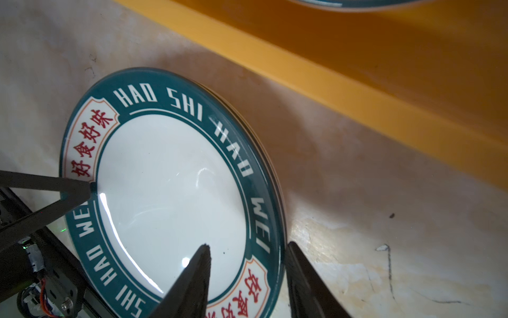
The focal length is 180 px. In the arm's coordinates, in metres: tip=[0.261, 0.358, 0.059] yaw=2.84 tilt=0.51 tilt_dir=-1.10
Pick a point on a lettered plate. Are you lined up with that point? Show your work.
Lettered plate: at (170, 155)
Spot straight below the gripper: (255, 234)
Error right in the picture ≈ -0.070 m
Error up in the picture ≈ 0.043 m
Picture right, in the arm's axes = (cos(yaw), sin(yaw)) = (cos(2.84), sin(2.84)) = (-0.955, 0.297)
Picture up, in the arm's axes = (-sin(yaw), cos(yaw)) = (-0.297, -0.955)
Move = error right × picture right + error up × picture up = -0.070 × (-0.955, 0.297) + 0.043 × (-0.297, -0.955) = (0.054, -0.062) m
New position = tip + move = (0.261, 0.358) + (0.054, -0.062) = (0.315, 0.296) m
Distance to move = √(0.054² + (-0.062)²) = 0.082 m
Lined up (within 0.02 m)? 0.082 ≥ 0.02, so no
